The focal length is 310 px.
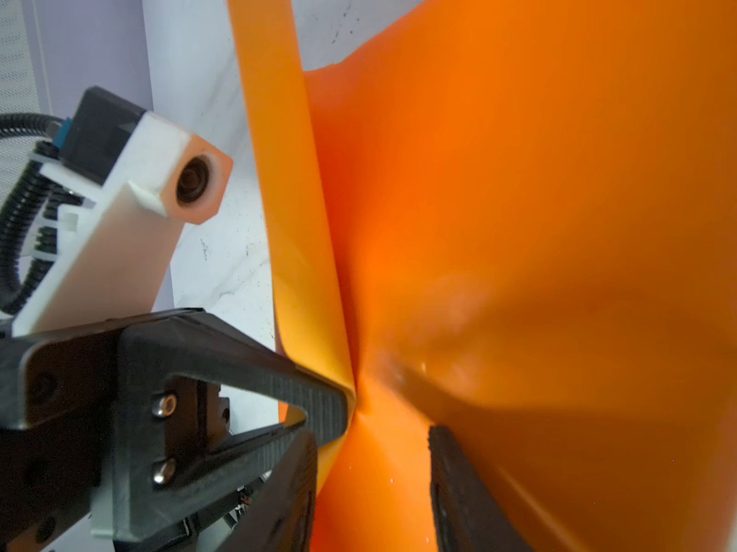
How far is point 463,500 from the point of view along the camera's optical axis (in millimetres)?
67

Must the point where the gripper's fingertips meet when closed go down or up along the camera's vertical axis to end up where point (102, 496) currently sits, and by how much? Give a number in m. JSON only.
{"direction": "down", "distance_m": 0.022}

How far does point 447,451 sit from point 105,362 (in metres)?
0.11

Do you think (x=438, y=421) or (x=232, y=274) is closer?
(x=438, y=421)

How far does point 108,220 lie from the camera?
108 millimetres

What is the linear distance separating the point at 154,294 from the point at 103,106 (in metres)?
0.07

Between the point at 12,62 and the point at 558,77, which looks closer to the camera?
the point at 558,77

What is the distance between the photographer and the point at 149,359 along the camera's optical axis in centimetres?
10.5

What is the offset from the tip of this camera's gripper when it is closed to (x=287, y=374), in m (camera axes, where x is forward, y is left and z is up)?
(0.020, 0.029, 0.014)

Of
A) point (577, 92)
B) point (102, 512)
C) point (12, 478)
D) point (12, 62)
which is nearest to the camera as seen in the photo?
point (577, 92)

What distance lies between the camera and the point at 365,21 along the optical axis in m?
0.18

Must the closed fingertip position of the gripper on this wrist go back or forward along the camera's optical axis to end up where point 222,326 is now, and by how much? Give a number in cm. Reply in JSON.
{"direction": "forward", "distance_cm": 3.8}

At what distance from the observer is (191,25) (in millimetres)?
354

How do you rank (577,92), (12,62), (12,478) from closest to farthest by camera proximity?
(577,92), (12,478), (12,62)

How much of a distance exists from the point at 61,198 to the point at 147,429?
0.09 metres

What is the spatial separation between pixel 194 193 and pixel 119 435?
0.280ft

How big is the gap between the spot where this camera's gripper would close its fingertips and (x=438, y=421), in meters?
0.03

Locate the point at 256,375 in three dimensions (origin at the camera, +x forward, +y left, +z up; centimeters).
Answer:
(11.3, 4.0, -3.3)

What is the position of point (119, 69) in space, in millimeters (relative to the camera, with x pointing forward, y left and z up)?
(478, 388, 303)

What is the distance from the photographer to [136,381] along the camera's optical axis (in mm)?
105

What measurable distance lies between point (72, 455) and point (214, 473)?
0.04m

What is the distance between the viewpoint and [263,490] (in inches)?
2.79

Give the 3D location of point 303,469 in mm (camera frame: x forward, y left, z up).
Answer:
(83, 17, -47)

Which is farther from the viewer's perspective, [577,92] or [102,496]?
[102,496]

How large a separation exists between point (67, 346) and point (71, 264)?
29mm

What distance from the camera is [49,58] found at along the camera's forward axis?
42.7 cm

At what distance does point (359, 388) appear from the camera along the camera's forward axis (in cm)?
13.2
